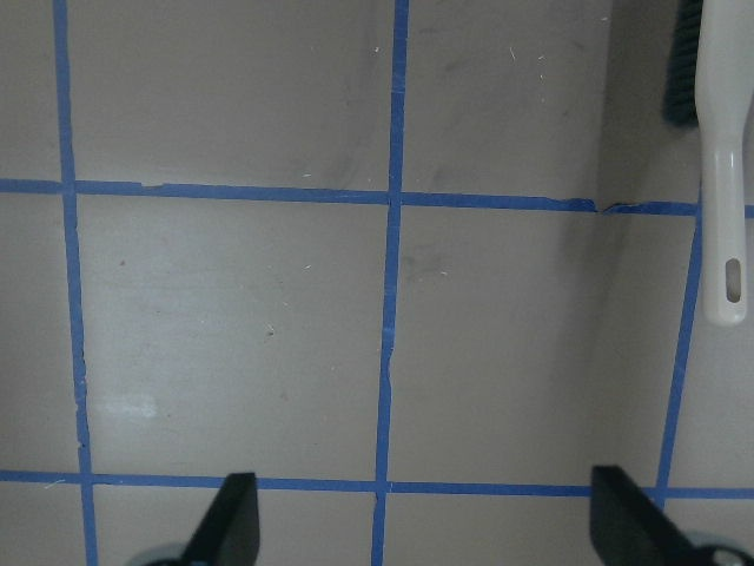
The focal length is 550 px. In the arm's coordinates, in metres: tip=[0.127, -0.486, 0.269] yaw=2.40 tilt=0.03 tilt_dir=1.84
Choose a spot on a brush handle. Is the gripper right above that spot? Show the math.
Brush handle: pixel (723, 89)
Going straight down, the gripper lands at: (389, 317)
Gap right in the image: about 0.214 m
Gap up in the image: about 0.154 m
Image right, in the arm's axes = (cos(yaw), sin(yaw)) = (cos(2.40), sin(2.40)) = (-0.737, 0.675)
Image up, in the arm's axes = (-sin(yaw), cos(yaw)) = (-0.675, -0.737)
Move = gap right * image right + gap up * image up = 0.214 * (-0.737, 0.675) + 0.154 * (-0.675, -0.737) = (-0.262, 0.031) m
Goal = tip + move = (0.127, -0.486) + (-0.262, 0.031) = (-0.135, -0.455) m
Distance to move = sqrt((-0.262)^2 + 0.031^2) = 0.264 m
Lined up (within 0.02 m)? 0.264 >= 0.02, so no
